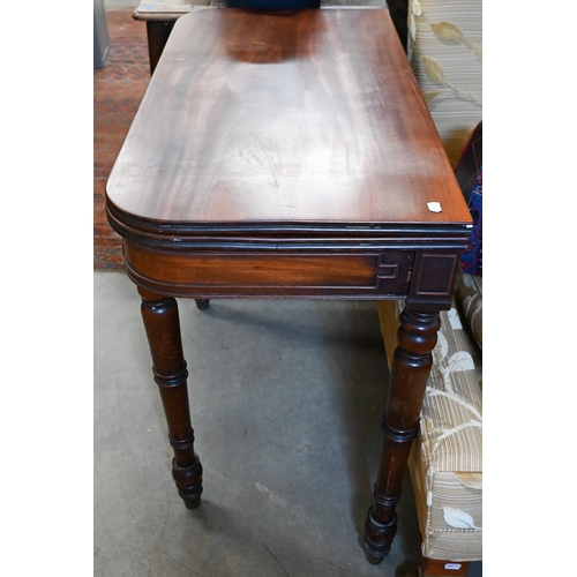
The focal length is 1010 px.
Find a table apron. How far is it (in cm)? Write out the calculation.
Location: (271, 274)
Edge pixels: (128, 269), (410, 276)
Size in pixels = √((410 - 128)² + (276 - 269)²) = 282 px
Actual size ≈ 37.0 cm
Depth = focal length · actual size / size in pixels = 1010 · 37.0 / 282 = 132.5 cm
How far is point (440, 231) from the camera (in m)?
1.273
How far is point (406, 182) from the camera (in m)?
1.340
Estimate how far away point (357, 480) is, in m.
1.826
